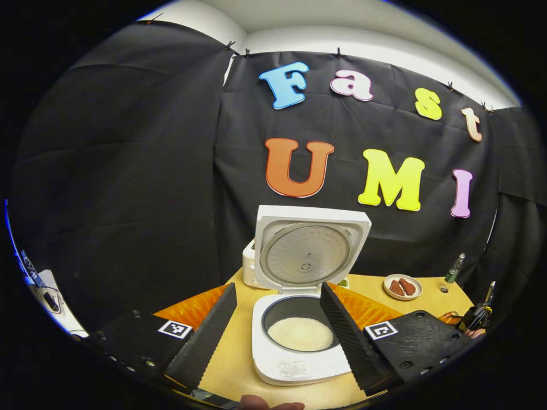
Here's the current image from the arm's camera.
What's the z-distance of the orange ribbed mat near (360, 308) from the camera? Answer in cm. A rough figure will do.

~9 centimeters

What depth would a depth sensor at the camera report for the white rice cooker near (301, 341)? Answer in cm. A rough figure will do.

~31 centimeters

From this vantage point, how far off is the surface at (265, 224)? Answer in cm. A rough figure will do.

~32 centimeters

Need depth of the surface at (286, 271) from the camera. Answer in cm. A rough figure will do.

~38 centimeters

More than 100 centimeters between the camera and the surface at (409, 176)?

no

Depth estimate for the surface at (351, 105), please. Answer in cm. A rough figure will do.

~69 centimeters

